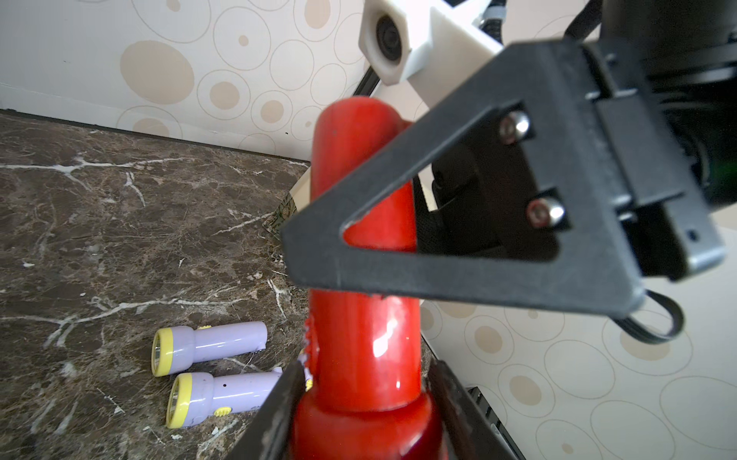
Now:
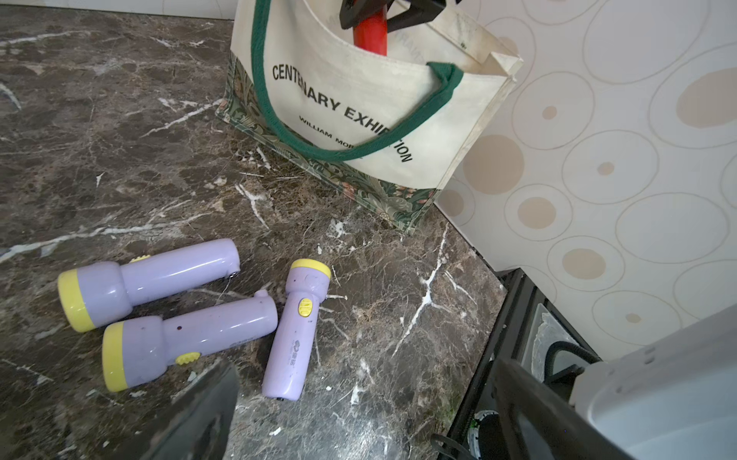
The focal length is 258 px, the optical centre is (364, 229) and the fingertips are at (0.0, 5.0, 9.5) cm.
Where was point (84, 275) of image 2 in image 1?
[176, 333]
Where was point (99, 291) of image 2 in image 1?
[182, 347]
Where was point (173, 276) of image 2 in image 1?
[224, 345]
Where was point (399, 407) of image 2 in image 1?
out of view
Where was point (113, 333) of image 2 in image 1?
[187, 380]
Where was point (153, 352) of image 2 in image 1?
[206, 400]
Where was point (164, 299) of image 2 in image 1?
[208, 362]
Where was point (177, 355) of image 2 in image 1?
[217, 407]
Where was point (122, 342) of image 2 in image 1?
[191, 387]
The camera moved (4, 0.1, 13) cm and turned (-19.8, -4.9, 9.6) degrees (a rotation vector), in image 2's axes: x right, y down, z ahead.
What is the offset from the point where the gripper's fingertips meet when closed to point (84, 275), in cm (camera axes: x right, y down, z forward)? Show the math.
In image 1: (176, 333)
Lens distortion: small
Corrected for the turn = (176, 333) rotated by (19.8, 4.9, -9.6) degrees = (232, 260)
Disparity in x = 232 - 84 = 148 px
Pixels from centre = 232 - 364 = -132 px
Depth = (focal length * move right - pixels from centre * move ahead) / disparity = (258 * 4 - (-132) * 13) / 148 = (1032 - (-1716)) / 148 = 2748 / 148 = 18.6 cm
Right of the camera: about -20.3 cm
Down from the camera: about 3.1 cm
From the fingertips = (right, down, depth) - fingertips = (-20.3, 3.1, 18.6) - (0.0, 5.0, 9.5) = (-20.3, -1.9, 9.1) cm
If I closed now, would that point be between the fingertips? no
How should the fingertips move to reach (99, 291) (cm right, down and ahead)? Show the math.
In image 1: (182, 347)
Lens distortion: small
Corrected for the turn = (182, 347) rotated by (19.8, 4.9, -9.6) degrees = (241, 270)
Disparity in x = 241 - 99 = 142 px
Pixels from centre = 241 - 364 = -123 px
Depth = (focal length * move right - pixels from centre * move ahead) / disparity = (258 * 4 - (-123) * 13) / 142 = (1032 - (-1599)) / 142 = 2631 / 142 = 18.5 cm
Right of the camera: about -19.1 cm
Down from the camera: about 4.2 cm
From the fingertips = (right, down, depth) - fingertips = (-19.1, 4.2, 18.5) - (0.0, 5.0, 9.5) = (-19.1, -0.8, 9.0) cm
If I closed now, would that point be between the fingertips? no
